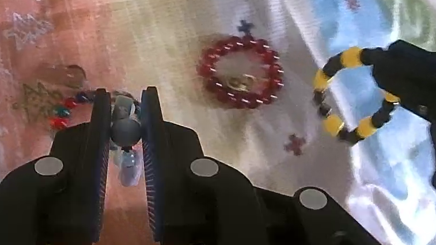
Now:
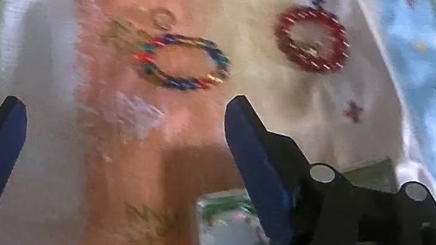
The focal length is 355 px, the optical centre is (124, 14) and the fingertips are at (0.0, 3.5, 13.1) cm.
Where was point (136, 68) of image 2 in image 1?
[51, 135]
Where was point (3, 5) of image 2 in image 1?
out of view
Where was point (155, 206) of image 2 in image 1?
out of view
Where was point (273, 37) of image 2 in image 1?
[197, 78]
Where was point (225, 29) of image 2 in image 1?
[142, 77]
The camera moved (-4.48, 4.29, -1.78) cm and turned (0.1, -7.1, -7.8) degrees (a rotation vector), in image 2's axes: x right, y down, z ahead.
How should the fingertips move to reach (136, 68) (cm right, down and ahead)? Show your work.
Match in image 1: (51, 135)
Lens distortion: too large to triangulate
Depth: about 27.7 cm
Right of the camera = (x - centre x) * depth / focal length = (136 - 124) * 27.7 / 355 = 0.9 cm
Down from the camera = (y - centre y) * depth / focal length = (68 - 14) * 27.7 / 355 = 4.2 cm
Offset = (right, down, depth) - fingertips = (0.9, 4.2, 27.7) - (0.0, 3.5, 13.1) = (0.9, 0.7, 14.6) cm
Would closing now pinch that exact spot? no
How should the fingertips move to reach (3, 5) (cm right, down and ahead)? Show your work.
Match in image 1: out of view, so can't triangulate
Depth: about 30.1 cm
Right of the camera: about -10.7 cm
Down from the camera: about -0.8 cm
Offset = (right, down, depth) - fingertips = (-10.7, -0.8, 30.1) - (0.0, 3.5, 13.1) = (-10.7, -4.3, 17.0) cm
Would closing now pinch that exact spot? no
